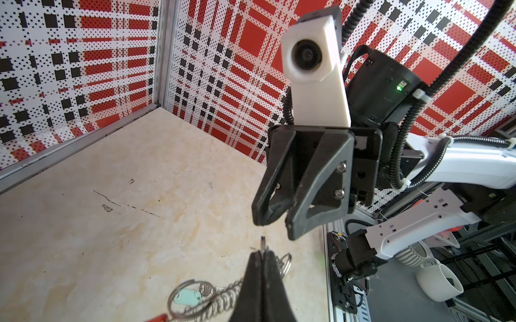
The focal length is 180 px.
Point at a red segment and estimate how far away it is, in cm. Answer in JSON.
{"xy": [457, 94], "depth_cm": 51.3}
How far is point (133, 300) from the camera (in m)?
0.309
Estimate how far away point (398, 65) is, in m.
0.171
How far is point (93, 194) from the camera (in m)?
0.388
